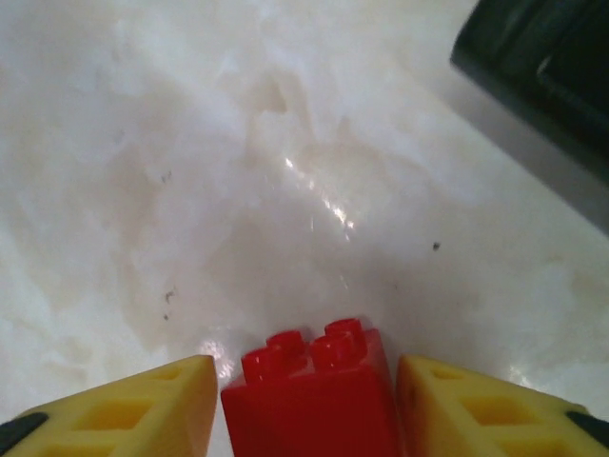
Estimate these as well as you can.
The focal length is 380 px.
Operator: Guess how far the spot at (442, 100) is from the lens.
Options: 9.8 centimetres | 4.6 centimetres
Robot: 9.8 centimetres
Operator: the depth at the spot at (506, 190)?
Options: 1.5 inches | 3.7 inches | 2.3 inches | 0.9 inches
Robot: 3.7 inches
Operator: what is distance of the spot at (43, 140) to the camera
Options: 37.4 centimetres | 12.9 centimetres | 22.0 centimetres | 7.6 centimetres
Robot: 12.9 centimetres
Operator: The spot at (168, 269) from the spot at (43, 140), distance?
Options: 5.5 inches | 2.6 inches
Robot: 2.6 inches
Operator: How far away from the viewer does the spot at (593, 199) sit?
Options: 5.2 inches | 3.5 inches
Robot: 3.5 inches
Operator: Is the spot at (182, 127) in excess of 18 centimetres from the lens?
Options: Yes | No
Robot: No
